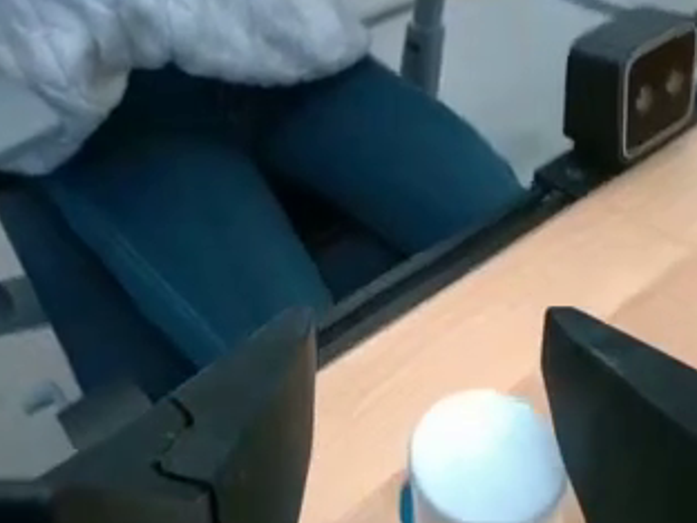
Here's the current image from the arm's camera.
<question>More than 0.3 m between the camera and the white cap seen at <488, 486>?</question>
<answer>No.</answer>
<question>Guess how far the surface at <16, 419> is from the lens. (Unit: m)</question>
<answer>1.039</answer>
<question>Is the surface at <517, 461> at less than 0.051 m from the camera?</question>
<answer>No.</answer>
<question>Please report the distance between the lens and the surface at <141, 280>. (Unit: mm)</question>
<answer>594</answer>
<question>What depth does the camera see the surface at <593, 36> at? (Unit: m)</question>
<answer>0.261</answer>
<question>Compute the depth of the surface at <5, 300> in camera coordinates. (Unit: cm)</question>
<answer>74.5</answer>
